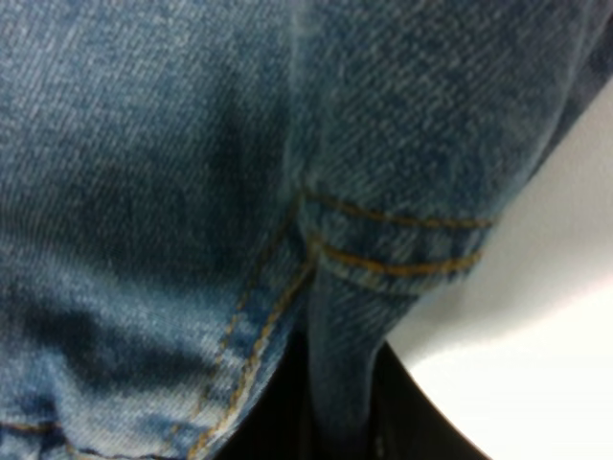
- What is the Euclidean distance between the spot at x=64, y=179 and the spot at x=582, y=369? In centimetres, please. Tell me briefly.
- About 11.1 cm, straight-line.
- Checking: how far is the spot at x=522, y=396 from my camera right now? In centimetres, please. Tell me briefly.
- Close to 12.9 cm.
- Range to the spot at x=468, y=404? In centimetres, please. Answer in a sentence.
- That's 13.0 cm.
- Has the spot at x=436, y=358 got more than 9.8 cm of space between it and the camera? Reply YES or NO.
- YES.
- How much distance separates the camera from the spot at x=64, y=179? In centimetres, please. Tell me briefly.
- About 10.4 cm from the camera.
